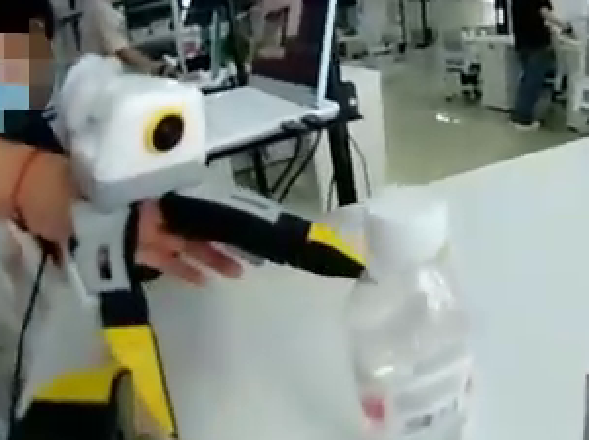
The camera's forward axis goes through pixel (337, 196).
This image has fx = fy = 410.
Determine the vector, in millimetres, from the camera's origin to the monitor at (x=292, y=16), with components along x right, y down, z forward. [-83, -252, 528]
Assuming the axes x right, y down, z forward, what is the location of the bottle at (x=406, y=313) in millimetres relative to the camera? [20, 44, 153]
